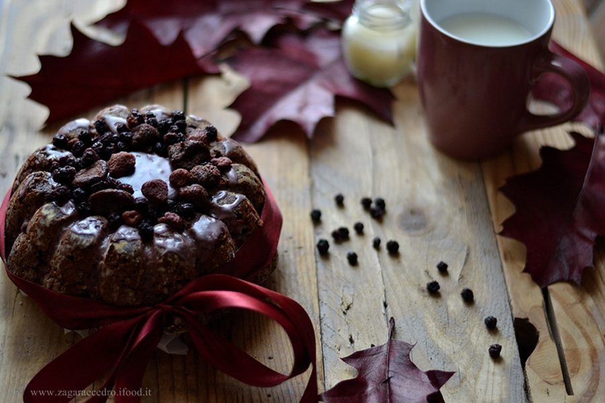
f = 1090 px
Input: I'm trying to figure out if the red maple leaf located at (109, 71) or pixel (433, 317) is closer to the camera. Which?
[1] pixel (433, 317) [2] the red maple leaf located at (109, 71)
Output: 1
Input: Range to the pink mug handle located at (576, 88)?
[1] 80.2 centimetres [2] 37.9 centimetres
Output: 1
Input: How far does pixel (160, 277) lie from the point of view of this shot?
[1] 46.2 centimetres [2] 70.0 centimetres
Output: 2
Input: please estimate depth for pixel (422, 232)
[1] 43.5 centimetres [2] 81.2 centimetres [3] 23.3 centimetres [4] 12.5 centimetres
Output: 2
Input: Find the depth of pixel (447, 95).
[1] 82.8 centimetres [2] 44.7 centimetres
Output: 1
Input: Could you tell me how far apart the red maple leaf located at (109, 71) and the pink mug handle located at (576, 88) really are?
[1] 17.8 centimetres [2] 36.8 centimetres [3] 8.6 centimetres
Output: 2
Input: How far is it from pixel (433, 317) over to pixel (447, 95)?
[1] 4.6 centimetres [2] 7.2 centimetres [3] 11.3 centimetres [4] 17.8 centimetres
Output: 4
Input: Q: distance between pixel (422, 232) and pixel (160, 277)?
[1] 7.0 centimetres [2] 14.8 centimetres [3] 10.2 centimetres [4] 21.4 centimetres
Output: 4
